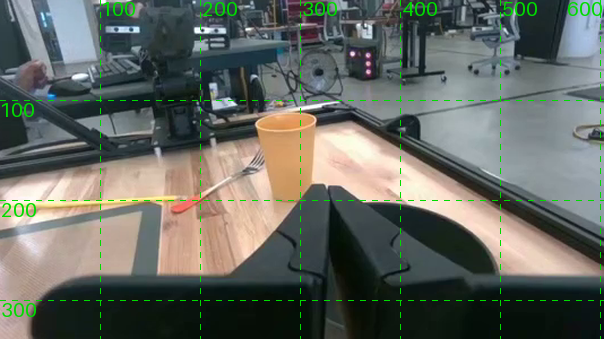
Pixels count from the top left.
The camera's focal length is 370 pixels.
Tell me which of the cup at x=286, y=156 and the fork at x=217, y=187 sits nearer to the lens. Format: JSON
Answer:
{"estimate": "cup"}
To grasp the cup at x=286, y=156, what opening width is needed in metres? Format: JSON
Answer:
{"estimate_m": 0.067}
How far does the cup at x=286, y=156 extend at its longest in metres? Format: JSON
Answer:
{"estimate_m": 0.124}
